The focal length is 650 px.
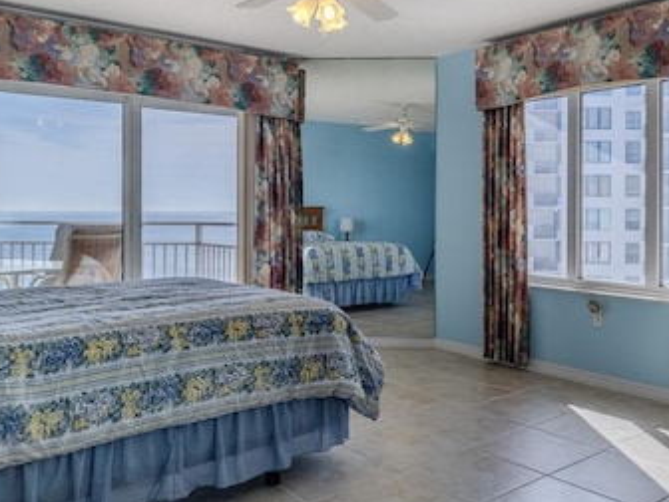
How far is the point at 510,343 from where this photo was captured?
4889 mm

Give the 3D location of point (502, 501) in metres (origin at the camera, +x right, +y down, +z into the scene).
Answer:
(0.71, 1.05, 2.67)

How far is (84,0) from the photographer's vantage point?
4.29 meters

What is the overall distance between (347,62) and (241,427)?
12.8 ft

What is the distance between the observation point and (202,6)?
170 inches

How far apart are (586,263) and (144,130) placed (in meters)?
3.53

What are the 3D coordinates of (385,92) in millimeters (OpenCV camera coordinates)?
(548, -1647, 6656)

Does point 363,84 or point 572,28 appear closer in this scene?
point 572,28

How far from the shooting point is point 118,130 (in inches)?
203

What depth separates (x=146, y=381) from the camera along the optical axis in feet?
8.48

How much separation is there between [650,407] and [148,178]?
4014mm

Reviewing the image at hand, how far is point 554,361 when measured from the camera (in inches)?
183

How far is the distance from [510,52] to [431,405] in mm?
2667

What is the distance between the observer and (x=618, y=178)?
4277mm

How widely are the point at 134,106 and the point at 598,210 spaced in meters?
3.58

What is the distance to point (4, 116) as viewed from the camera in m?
4.70

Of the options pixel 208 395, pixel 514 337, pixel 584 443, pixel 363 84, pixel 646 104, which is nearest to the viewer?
pixel 208 395

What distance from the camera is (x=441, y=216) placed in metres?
5.64

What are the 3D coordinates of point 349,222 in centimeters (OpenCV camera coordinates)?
(24, -40, 889)

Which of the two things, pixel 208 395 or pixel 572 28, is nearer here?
pixel 208 395

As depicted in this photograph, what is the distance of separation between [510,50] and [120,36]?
287cm

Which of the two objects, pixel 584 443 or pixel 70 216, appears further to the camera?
pixel 70 216

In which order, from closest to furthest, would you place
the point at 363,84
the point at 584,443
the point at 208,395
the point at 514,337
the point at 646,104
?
1. the point at 208,395
2. the point at 584,443
3. the point at 646,104
4. the point at 514,337
5. the point at 363,84
